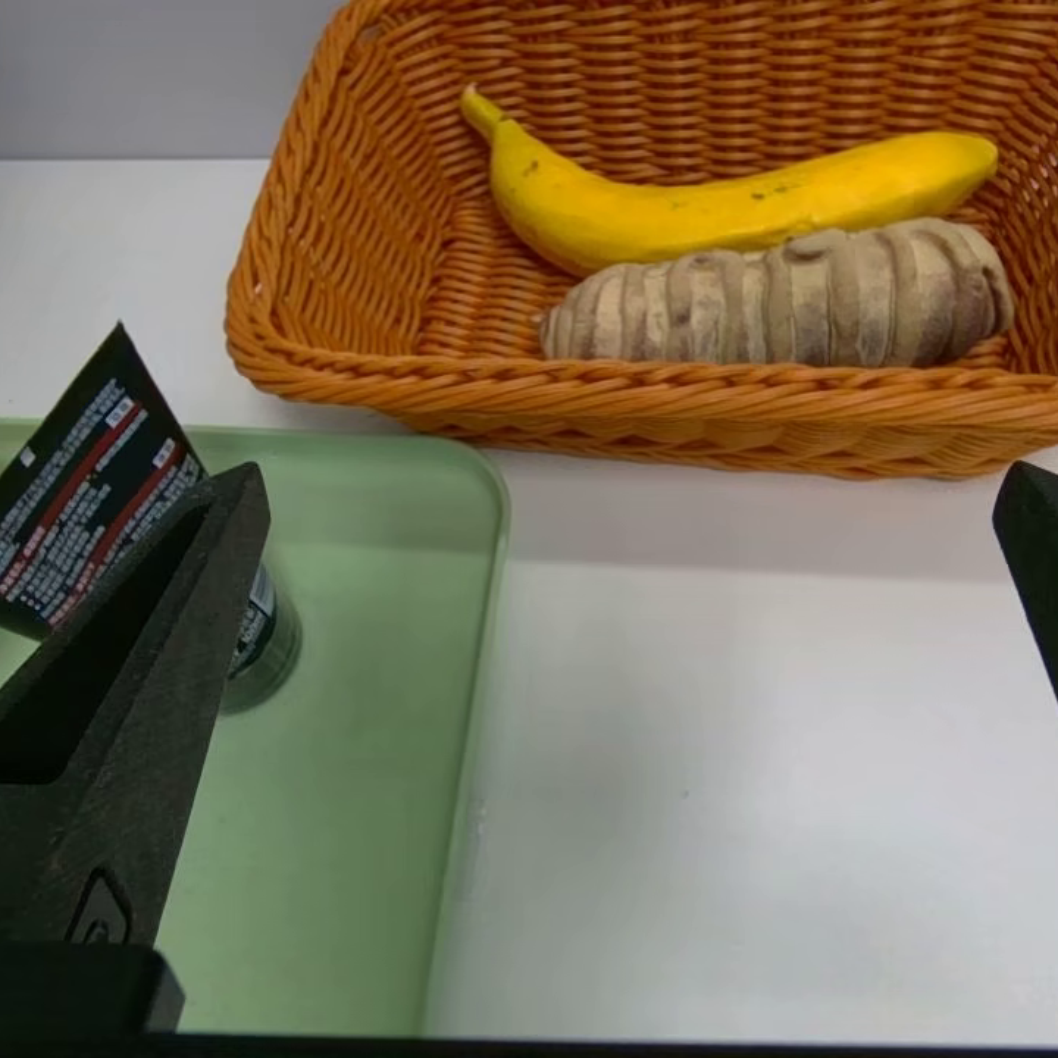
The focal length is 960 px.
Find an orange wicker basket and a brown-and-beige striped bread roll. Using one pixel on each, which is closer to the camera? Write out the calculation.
Orange wicker basket: pixel (697, 90), depth ≈ 38.3 cm
Brown-and-beige striped bread roll: pixel (848, 299), depth ≈ 29.0 cm
Comparison: 29.0 < 38.3
Closer: brown-and-beige striped bread roll
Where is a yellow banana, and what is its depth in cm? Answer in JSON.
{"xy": [592, 222], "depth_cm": 35.1}
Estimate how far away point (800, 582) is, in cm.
33.3
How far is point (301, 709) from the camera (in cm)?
32.4
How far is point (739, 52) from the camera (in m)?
0.37
